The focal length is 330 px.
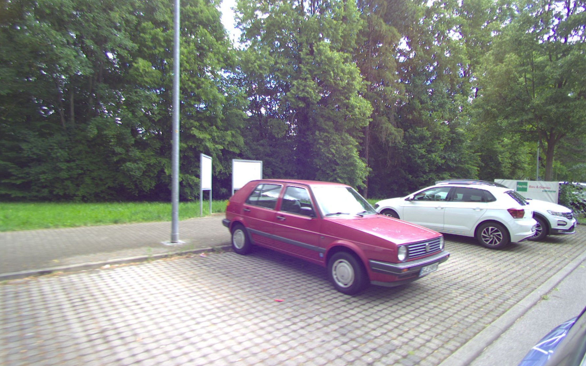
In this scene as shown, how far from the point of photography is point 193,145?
18.3m

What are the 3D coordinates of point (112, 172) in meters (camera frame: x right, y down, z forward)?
(-10.66, -0.62, 19.00)

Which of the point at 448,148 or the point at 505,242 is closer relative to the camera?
the point at 505,242

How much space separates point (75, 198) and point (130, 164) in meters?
4.15

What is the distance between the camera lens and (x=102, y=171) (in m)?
18.5

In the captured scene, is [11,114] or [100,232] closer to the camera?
[100,232]

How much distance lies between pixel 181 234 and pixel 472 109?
1347 cm

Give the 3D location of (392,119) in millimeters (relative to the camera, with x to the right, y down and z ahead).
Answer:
(7133, -4371, 23859)

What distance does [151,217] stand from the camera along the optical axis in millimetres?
9242

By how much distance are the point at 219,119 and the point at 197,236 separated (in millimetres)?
16477

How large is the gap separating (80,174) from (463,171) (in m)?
27.4

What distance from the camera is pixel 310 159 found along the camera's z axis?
2710 cm

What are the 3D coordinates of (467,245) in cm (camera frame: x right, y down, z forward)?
(409, 141, 786)

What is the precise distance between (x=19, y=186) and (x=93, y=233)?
16.4 metres

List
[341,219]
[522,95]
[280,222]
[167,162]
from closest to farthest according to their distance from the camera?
[341,219], [280,222], [522,95], [167,162]

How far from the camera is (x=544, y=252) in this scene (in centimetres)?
742

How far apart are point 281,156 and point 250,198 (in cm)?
1714

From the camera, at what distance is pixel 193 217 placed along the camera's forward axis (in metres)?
9.90

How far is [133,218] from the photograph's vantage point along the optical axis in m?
8.99

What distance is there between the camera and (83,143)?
19.3 metres

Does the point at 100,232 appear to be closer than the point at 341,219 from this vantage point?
No

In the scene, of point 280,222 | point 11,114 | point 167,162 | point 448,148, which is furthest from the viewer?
point 448,148

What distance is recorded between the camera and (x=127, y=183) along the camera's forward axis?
17.6 meters
